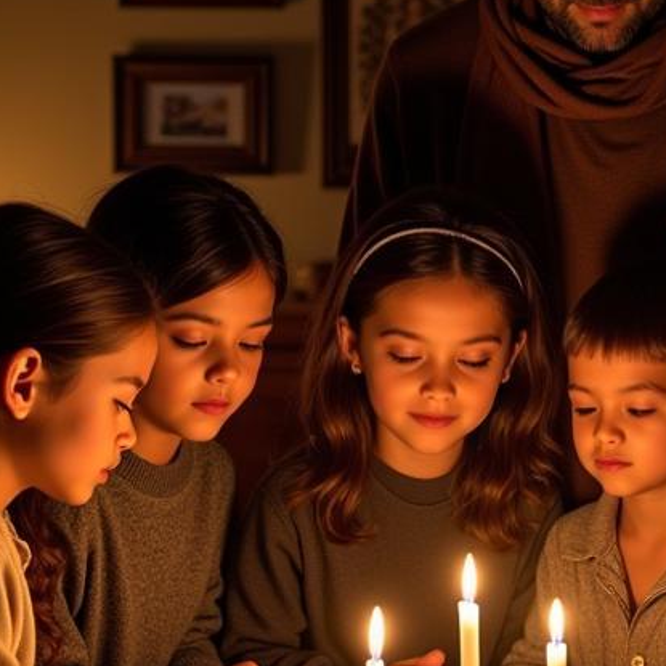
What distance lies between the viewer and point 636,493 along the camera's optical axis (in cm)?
221

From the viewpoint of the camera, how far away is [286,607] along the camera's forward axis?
226cm

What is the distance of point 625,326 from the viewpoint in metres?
2.18

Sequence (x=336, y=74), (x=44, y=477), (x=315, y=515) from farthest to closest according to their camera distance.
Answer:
(x=336, y=74) → (x=315, y=515) → (x=44, y=477)

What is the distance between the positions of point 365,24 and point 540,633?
4.00 m

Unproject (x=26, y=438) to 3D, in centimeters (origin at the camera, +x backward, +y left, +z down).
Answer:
(-186, 27, 9)

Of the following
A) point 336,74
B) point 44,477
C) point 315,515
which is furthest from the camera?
point 336,74

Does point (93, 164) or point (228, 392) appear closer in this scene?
point (228, 392)

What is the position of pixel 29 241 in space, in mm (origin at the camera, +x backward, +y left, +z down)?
(-1869, 265, -81)

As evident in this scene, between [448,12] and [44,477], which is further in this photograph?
[448,12]

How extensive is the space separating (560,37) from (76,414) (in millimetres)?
798

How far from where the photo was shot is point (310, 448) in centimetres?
229

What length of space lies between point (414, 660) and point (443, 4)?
13.1 feet

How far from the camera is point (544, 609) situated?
88.4 inches

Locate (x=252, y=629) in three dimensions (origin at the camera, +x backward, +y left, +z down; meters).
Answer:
(-2.25, 0.08, 0.31)

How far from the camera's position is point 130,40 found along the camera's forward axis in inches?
241

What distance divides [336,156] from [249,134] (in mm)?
259

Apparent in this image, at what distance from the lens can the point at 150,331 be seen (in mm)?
1930

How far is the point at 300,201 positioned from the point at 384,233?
12.8 ft

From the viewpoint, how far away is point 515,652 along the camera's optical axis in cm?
221

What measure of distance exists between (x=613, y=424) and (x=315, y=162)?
4.00 metres

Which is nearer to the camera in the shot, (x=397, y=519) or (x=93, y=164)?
(x=397, y=519)

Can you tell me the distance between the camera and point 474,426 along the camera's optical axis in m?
2.25
